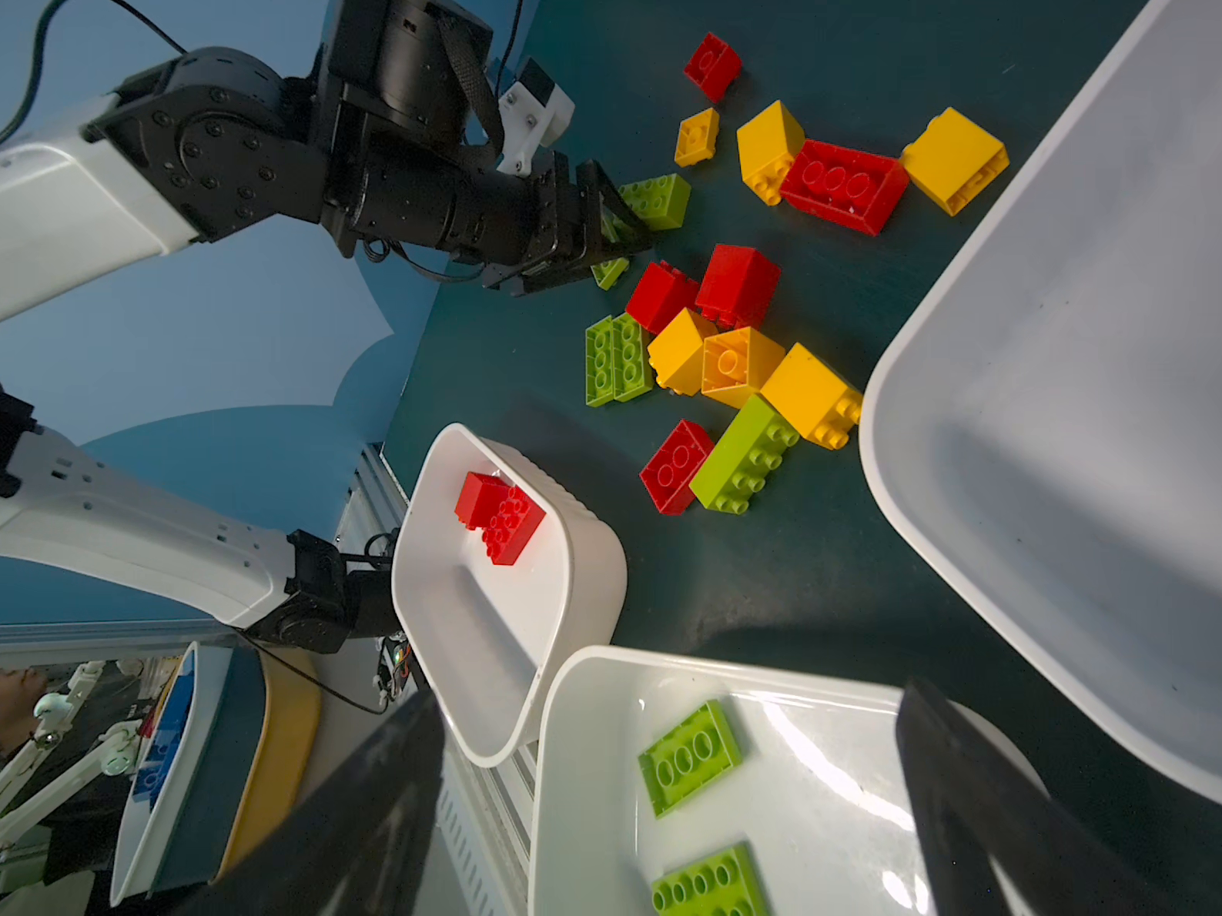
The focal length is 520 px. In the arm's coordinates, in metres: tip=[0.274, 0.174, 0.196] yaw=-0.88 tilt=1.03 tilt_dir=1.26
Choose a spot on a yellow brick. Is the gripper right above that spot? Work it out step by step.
Yellow brick: pixel (770, 138)
Going straight down, the gripper lands at: (936, 651)
Gap right in the picture ≈ -0.038 m
Gap up in the picture ≈ 0.270 m
Picture right, in the arm's axes = (cos(yaw), sin(yaw)) = (cos(-0.88), sin(-0.88)) = (0.637, -0.771)
Picture up, in the arm's axes = (-sin(yaw), cos(yaw)) = (0.771, 0.637)
Move = gap right · picture right + gap up · picture up = -0.038 · (0.637, -0.771) + 0.270 · (0.771, 0.637) = (0.184, 0.201) m
New position = tip + move = (0.274, 0.174) + (0.184, 0.201) = (0.458, 0.375) m
Length of the move = √(0.184² + 0.201²) = 0.273 m
Lined up (within 0.02 m)? 0.273 ≥ 0.02, so no
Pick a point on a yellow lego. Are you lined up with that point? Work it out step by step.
Yellow lego: pixel (955, 157)
Going straight down, the gripper lands at: (936, 651)
Gap right in the picture ≈ 0.050 m
Gap up in the picture ≈ 0.209 m
Picture right, in the arm's axes = (cos(yaw), sin(yaw)) = (cos(-0.88), sin(-0.88)) = (0.637, -0.771)
Picture up, in the arm's axes = (-sin(yaw), cos(yaw)) = (0.771, 0.637)
Move = gap right · picture right + gap up · picture up = 0.050 · (0.637, -0.771) + 0.209 · (0.771, 0.637) = (0.193, 0.095) m
New position = tip + move = (0.274, 0.174) + (0.193, 0.095) = (0.467, 0.269) m
Length of the move = √(0.193² + 0.095²) = 0.215 m
Lined up (within 0.02 m)? 0.215 ≥ 0.02, so no
